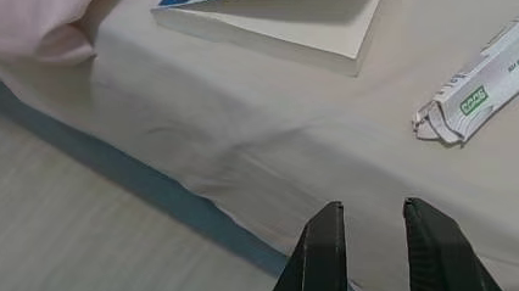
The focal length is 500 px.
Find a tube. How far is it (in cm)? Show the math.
Location: (495, 74)
Endpoints: (476, 59), (513, 99)
Size in the image = √((513 - 476)² + (99 - 59)²) = 54 px
Physical size ≈ 3.3 cm
Distance = focal length · physical size / size in the image = 500 · 3.3 / 54 = 30.6 cm
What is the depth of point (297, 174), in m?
0.302
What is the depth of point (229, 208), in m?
0.396
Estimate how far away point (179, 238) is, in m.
0.763
